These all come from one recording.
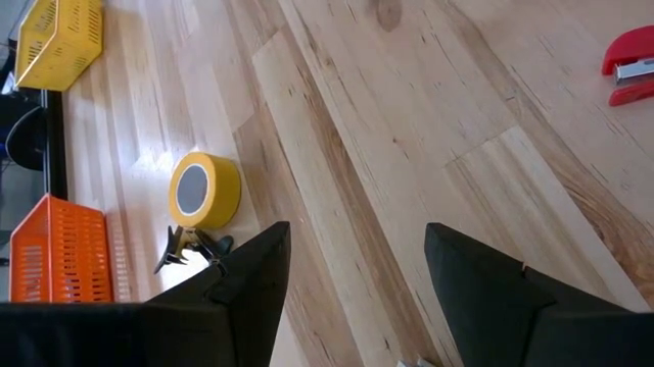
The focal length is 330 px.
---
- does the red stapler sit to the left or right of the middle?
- right
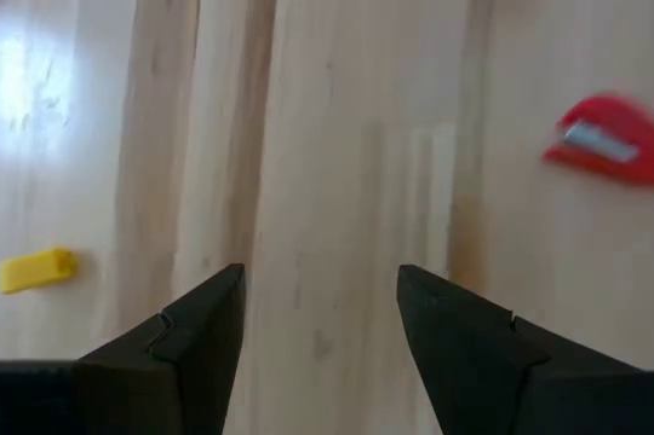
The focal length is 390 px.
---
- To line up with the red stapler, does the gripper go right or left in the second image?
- right
